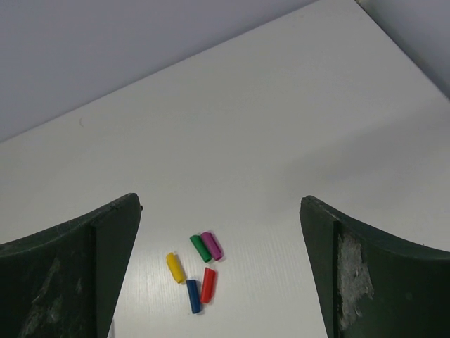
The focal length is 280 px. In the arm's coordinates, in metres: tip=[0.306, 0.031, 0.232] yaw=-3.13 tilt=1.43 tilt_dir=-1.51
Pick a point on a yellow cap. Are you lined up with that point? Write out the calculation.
Yellow cap: pixel (176, 267)
Spot straight below the gripper: (290, 270)
Offset right in the picture ≈ -0.150 m
Offset up in the picture ≈ 0.010 m
Picture right, in the arm's axes = (cos(yaw), sin(yaw)) = (cos(-3.13), sin(-3.13)) = (-1.000, -0.012)
Picture up, in the arm's axes = (-sin(yaw), cos(yaw)) = (0.012, -1.000)
Move = offset right * picture right + offset up * picture up = -0.150 * (-1.000, -0.012) + 0.010 * (0.012, -1.000) = (0.150, -0.008) m
Goal = tip + move = (0.306, 0.031) + (0.150, -0.008) = (0.456, 0.023) m
Distance to move = sqrt(0.150^2 + (-0.008)^2) = 0.150 m
Lined up (within 0.02 m)? 0.150 >= 0.02, so no
